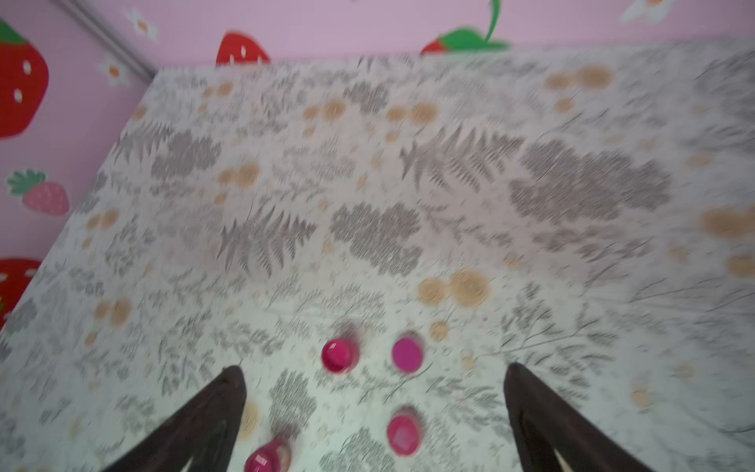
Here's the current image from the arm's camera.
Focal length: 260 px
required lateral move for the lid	right
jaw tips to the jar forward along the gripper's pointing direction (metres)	0.137
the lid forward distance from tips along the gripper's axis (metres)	0.130
